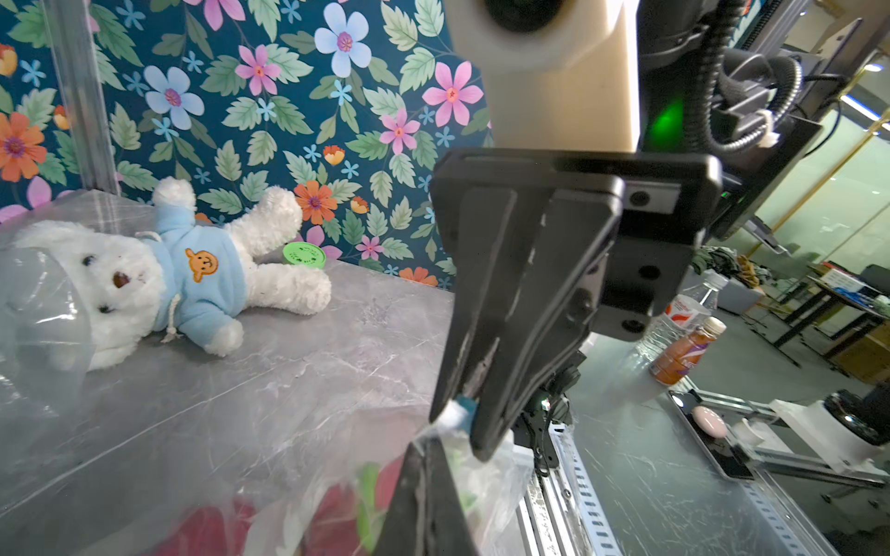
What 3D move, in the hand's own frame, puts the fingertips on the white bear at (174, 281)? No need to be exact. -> 29 cm left, 7 cm down, 26 cm forward
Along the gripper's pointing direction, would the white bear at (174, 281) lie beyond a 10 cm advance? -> Yes
